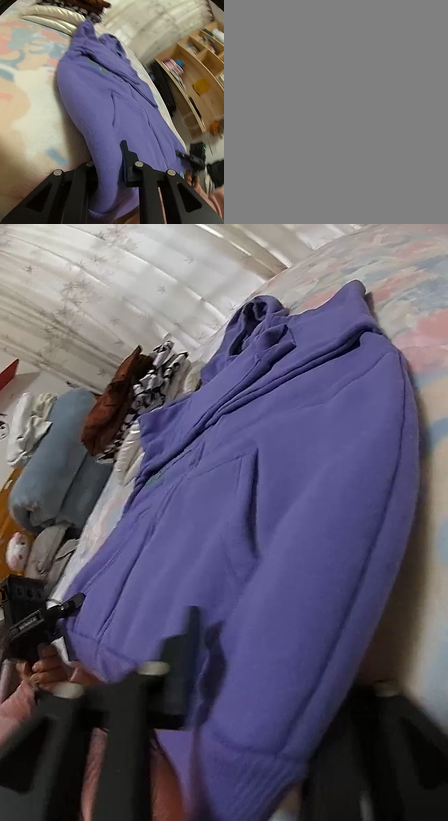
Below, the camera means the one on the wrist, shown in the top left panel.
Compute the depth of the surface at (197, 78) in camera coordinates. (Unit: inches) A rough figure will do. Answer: 42 in
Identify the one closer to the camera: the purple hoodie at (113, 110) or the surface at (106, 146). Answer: The surface at (106, 146)
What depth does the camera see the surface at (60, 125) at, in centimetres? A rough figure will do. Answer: 11 cm
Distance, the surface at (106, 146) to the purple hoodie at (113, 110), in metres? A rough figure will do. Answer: 0.10 m
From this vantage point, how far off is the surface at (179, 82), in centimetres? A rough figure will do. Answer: 108 cm
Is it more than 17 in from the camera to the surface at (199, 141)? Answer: Yes
